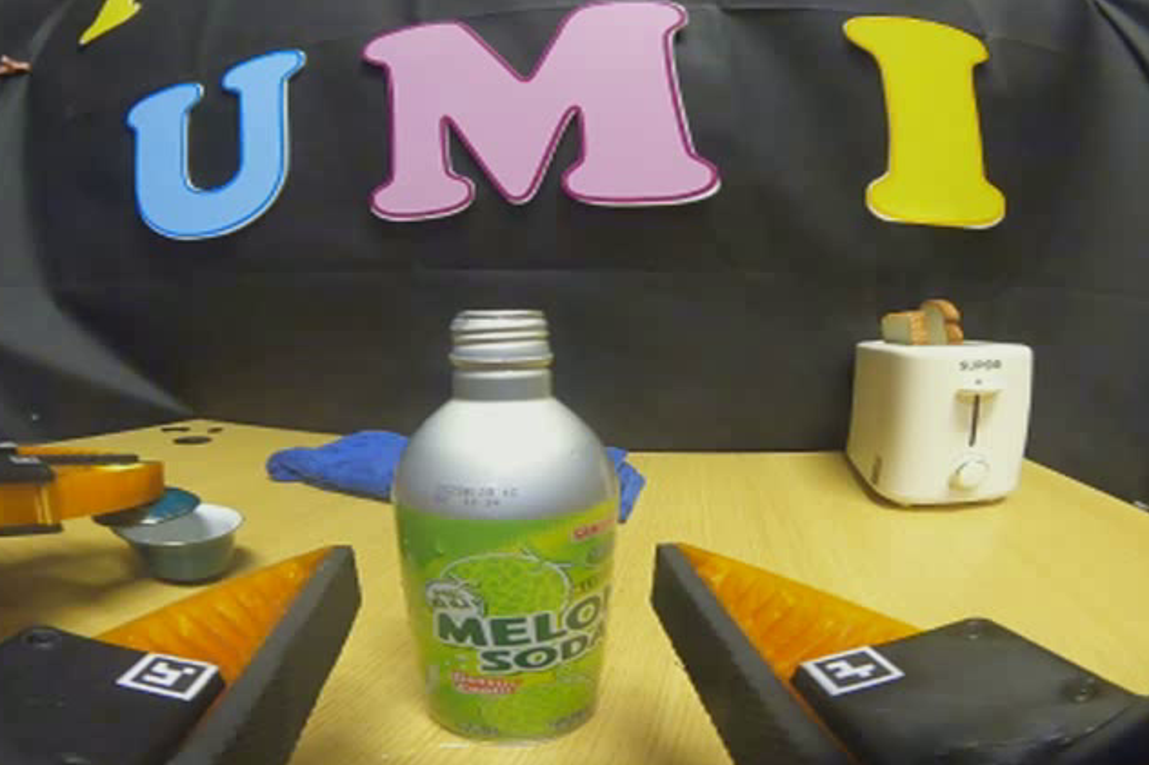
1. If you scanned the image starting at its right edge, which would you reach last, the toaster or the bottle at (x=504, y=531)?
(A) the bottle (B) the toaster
A
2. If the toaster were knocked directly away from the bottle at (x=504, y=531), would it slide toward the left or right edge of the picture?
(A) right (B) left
A
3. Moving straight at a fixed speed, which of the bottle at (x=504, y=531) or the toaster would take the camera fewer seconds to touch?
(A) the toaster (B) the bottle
B
